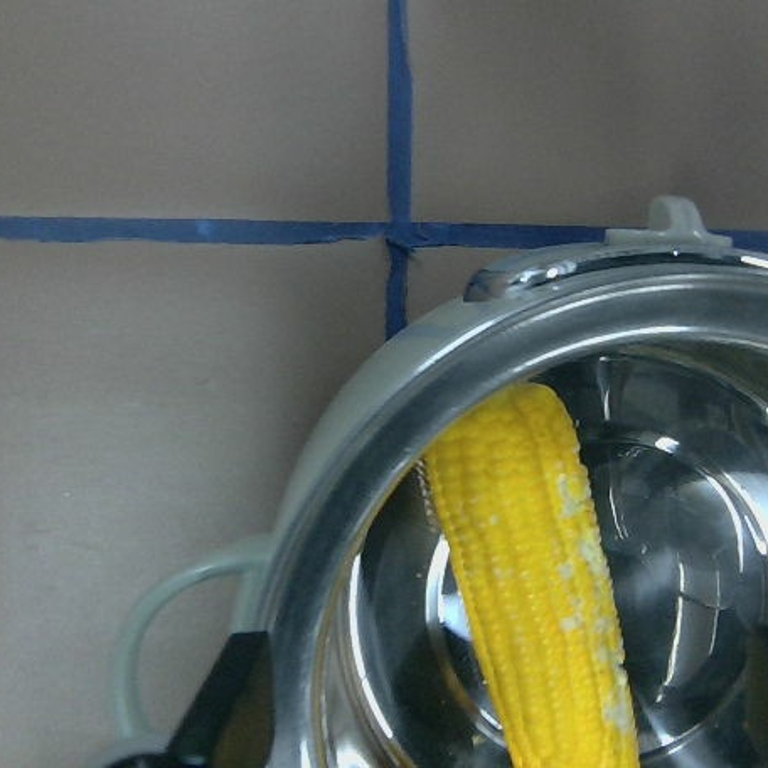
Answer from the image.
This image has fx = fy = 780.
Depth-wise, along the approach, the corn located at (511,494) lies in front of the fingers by 9.1 centimetres.
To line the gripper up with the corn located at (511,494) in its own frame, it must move 0.7 centimetres up.
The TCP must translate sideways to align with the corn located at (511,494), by 1.0 centimetres right.
